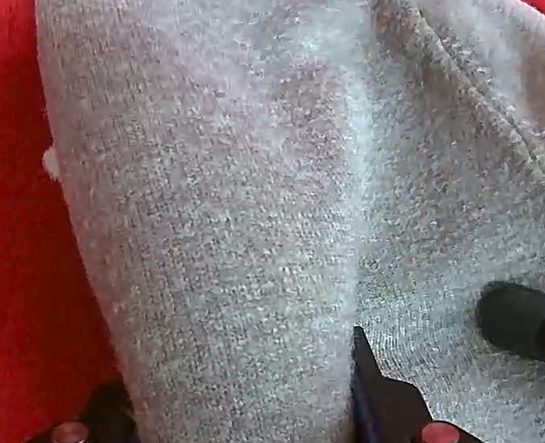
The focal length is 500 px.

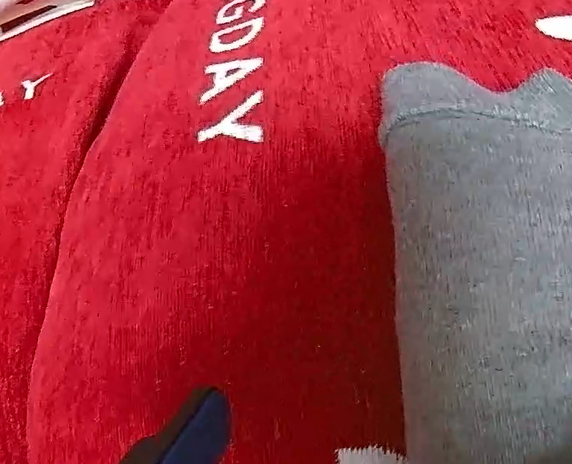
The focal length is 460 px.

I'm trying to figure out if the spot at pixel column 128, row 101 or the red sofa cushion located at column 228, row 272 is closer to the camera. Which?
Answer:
The red sofa cushion located at column 228, row 272.
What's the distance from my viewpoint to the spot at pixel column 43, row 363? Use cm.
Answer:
20.5 cm.
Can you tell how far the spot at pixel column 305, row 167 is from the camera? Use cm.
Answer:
18.7 cm.
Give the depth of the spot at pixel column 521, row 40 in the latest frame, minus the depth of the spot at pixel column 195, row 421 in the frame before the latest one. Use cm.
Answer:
11.2 cm.
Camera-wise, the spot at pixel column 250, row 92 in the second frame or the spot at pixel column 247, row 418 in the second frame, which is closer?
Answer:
The spot at pixel column 247, row 418 in the second frame.
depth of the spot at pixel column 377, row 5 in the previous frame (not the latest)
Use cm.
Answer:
18.1 cm.
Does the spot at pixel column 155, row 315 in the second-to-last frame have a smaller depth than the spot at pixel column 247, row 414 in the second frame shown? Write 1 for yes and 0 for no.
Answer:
1
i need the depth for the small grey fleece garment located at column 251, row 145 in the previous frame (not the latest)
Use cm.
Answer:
11.8 cm.
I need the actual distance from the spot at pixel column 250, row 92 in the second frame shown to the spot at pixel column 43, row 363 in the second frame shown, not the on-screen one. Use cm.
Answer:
17.0 cm.
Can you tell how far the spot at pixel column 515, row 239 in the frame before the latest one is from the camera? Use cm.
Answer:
13.8 cm.
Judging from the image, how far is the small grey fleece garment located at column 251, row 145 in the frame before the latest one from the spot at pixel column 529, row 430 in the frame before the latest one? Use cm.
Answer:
11.4 cm.
